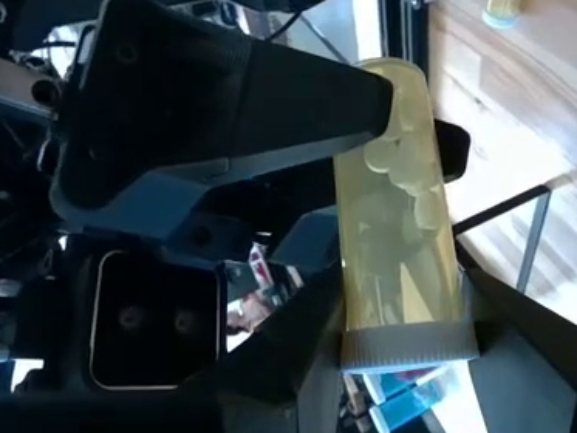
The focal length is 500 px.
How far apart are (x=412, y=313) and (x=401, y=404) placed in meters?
0.40

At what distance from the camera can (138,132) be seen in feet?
0.39

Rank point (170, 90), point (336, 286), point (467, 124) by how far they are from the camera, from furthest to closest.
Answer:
point (467, 124) → point (170, 90) → point (336, 286)

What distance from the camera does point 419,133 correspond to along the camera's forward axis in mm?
115

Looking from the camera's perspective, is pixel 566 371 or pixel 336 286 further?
pixel 336 286

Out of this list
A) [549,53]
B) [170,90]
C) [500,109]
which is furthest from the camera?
[500,109]

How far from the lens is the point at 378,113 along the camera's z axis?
112 millimetres

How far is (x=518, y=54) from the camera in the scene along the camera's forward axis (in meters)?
0.37

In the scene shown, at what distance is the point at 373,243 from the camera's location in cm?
10.1

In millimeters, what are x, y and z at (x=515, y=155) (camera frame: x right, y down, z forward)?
(205, -55, 426)

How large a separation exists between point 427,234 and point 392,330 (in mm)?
22

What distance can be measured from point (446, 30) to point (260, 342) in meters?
0.46

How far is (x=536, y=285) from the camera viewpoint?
481mm

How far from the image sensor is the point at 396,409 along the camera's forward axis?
0.45m

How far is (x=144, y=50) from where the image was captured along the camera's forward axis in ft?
0.40

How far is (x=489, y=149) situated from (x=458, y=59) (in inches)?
3.59

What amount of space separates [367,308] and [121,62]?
0.08m

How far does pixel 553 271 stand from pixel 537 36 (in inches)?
8.77

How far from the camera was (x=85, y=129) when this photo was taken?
11.9cm

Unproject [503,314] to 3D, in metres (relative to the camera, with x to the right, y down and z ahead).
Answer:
(0.035, 0.016, 0.078)

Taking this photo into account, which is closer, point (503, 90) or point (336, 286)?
point (336, 286)

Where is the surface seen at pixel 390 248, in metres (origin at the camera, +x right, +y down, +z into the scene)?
(0.021, 0.006, 0.099)

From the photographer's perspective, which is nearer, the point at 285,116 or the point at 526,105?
the point at 285,116
